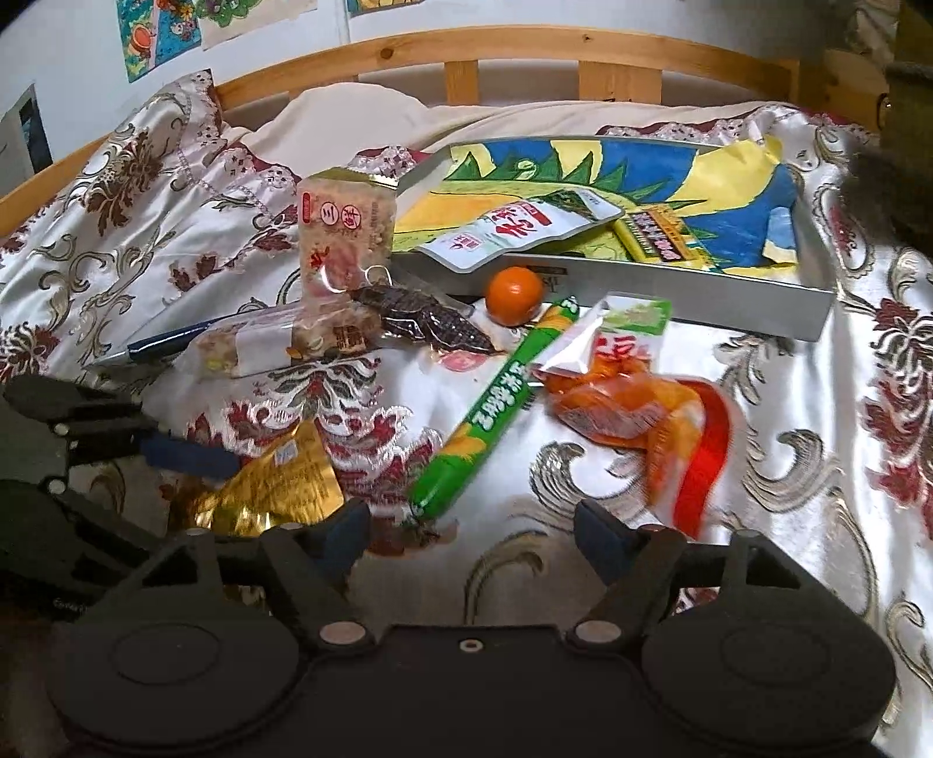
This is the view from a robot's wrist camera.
Counting the upright cereal-cake pack at (344, 234) and the small orange fruit at (515, 295), how many lie further right in the image than the small orange fruit at (515, 295): one or none? None.
If a laser pointer held at the upright cereal-cake pack at (344, 234) put its dot on the white pouch, in which direction across the image was it shining, right or left? Right.
A rangefinder aimed at the orange-red packet at (636, 409) accidentally measured the white pouch instead. Is the resulting reading for the orange-red packet at (636, 409) too high or too low? Too high.
Sorting the gold packet at (280, 484) and the dark brown wrapped snack by pixel x in descending order, which comes first, the dark brown wrapped snack or the gold packet at (280, 484)? The dark brown wrapped snack.
